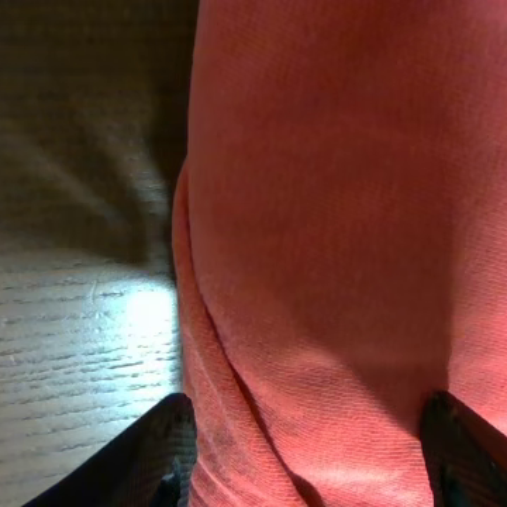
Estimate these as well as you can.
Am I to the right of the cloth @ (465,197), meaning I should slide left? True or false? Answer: false
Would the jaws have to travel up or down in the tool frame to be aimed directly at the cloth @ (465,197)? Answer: up
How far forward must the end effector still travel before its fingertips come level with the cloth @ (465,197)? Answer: 8 millimetres
